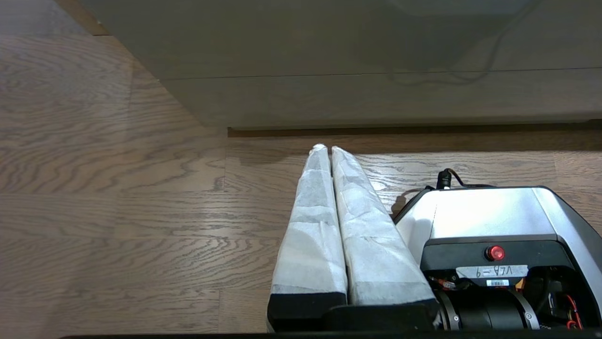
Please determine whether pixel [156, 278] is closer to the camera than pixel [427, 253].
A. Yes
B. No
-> B
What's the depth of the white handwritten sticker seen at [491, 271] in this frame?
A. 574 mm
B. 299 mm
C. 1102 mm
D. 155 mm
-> A
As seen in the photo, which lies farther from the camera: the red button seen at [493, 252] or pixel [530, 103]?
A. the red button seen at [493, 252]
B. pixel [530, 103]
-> B
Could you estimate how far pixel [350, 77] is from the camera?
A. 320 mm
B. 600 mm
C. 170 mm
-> B
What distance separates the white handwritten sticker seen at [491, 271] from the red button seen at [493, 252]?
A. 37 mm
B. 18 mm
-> A
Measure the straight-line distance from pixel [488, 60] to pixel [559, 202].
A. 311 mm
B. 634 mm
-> A
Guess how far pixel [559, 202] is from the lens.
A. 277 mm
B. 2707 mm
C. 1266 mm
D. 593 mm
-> D
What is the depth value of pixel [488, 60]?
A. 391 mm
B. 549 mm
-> B
